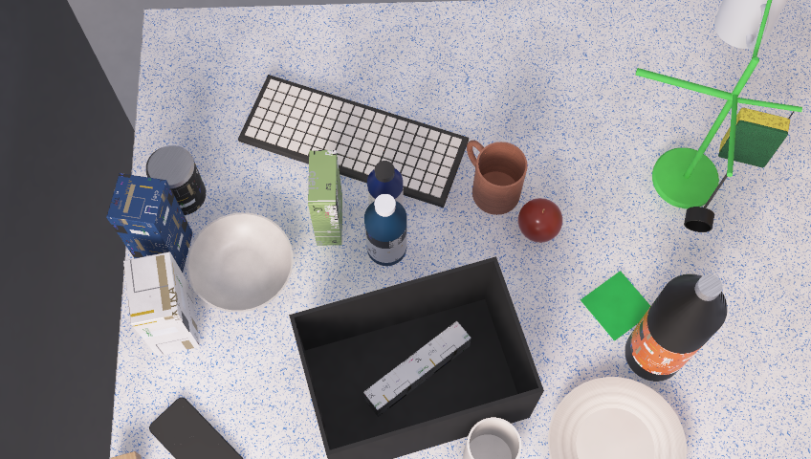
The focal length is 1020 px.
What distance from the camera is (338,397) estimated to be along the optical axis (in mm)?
1527

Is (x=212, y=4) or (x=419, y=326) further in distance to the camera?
(x=212, y=4)

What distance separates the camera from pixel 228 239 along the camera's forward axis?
63.61 inches

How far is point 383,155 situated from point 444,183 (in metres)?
0.11

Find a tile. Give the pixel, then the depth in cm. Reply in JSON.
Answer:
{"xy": [616, 305], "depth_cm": 158.3}

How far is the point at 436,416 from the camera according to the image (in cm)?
151.6

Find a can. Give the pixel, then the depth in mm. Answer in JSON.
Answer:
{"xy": [178, 176], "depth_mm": 1547}

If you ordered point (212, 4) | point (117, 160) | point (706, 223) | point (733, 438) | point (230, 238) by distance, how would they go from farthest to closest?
point (212, 4), point (117, 160), point (230, 238), point (733, 438), point (706, 223)

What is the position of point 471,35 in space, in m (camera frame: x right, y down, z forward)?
(0.115, -0.336, 1.773)

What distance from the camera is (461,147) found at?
5.494 ft

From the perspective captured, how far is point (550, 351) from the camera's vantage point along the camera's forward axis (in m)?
1.56

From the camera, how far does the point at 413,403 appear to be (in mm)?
1524

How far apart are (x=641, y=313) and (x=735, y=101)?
36.6 centimetres

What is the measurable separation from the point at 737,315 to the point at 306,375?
683 mm

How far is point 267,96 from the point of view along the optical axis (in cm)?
170.7

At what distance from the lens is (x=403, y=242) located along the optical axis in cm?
155.3

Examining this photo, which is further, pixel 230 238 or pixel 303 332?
pixel 230 238

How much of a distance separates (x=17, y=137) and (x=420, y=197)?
61.9 cm

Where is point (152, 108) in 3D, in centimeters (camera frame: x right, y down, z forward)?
(-42.5, -20.3, 171.7)
